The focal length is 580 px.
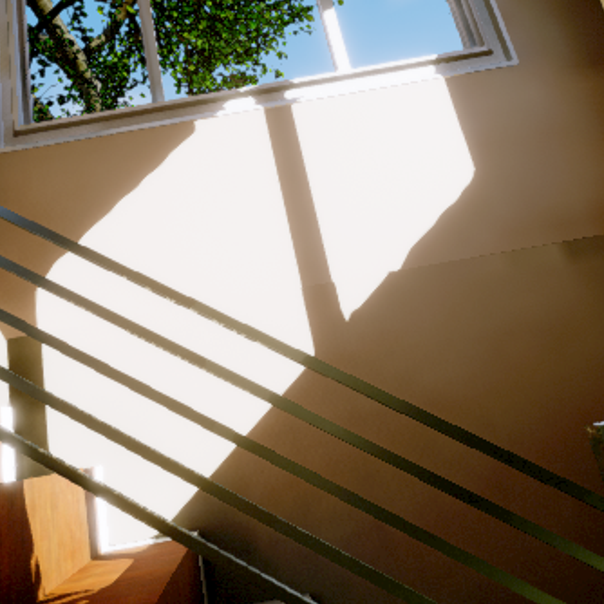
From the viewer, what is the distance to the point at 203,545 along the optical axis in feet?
2.92

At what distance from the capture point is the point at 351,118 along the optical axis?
2129mm

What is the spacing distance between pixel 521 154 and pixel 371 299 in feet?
2.55

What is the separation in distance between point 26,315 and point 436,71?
175 centimetres

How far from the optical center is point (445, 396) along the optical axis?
76.3 inches

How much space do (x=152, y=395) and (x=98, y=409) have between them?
3.32 ft

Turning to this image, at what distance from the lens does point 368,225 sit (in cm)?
204

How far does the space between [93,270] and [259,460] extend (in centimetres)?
83

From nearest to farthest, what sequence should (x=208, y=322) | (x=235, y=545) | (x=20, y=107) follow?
1. (x=235, y=545)
2. (x=208, y=322)
3. (x=20, y=107)

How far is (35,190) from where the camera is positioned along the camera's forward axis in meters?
1.97

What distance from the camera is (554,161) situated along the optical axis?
215cm

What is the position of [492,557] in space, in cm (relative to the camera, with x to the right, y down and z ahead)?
(53, 72, 185)

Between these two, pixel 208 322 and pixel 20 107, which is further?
pixel 20 107

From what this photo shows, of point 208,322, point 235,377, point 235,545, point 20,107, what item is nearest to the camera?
point 235,377

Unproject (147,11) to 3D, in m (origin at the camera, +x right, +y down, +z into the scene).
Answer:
(-0.64, -1.20, 2.21)

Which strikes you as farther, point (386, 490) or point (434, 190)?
point (434, 190)

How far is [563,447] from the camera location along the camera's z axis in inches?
76.2

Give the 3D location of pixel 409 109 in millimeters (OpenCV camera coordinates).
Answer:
(386, -724, 2154)

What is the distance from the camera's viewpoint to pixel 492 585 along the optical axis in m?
1.83

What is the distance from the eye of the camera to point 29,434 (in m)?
1.79

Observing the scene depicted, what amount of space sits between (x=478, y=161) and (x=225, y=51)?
1770 centimetres

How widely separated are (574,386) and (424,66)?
4.07ft

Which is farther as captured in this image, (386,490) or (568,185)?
(568,185)
